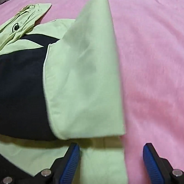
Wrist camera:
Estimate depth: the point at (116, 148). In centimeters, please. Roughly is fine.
13 centimeters.

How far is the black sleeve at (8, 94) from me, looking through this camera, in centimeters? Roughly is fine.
16 centimeters.

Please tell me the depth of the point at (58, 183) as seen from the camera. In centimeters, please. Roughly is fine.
7 centimeters.

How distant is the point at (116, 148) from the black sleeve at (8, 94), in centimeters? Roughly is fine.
15 centimeters.

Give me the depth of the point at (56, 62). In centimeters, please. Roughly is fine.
18 centimeters.

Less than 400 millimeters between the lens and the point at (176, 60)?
Yes.

